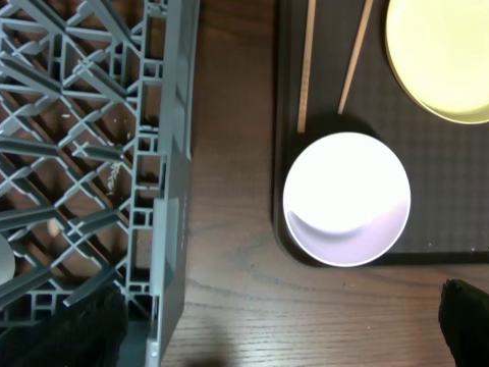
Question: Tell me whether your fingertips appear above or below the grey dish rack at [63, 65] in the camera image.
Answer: below

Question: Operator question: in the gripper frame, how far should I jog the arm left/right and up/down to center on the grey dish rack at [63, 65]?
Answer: 18.2 centimetres left, then 4.0 centimetres up

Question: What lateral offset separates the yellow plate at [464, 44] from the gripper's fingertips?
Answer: 20.4 centimetres right

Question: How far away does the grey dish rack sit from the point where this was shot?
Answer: 27.9 centimetres

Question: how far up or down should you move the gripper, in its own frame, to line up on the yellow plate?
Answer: 5.2 centimetres up

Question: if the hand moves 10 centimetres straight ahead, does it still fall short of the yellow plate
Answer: yep

